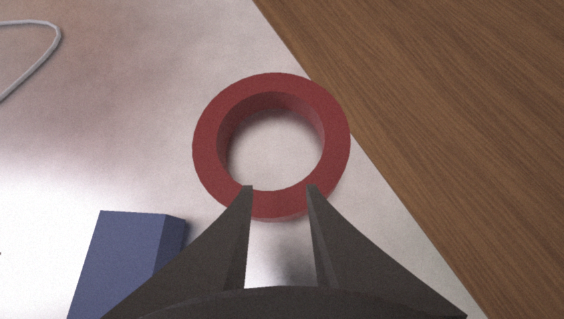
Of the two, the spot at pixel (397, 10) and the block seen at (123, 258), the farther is the spot at pixel (397, 10).
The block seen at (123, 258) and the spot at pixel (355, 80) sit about 102.0 cm from each other.
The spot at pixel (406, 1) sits 113.8 cm from the camera.
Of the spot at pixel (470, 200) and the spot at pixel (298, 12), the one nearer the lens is the spot at pixel (470, 200).
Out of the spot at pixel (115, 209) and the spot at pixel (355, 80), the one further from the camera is the spot at pixel (355, 80).
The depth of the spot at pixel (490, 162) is 85.9 cm.
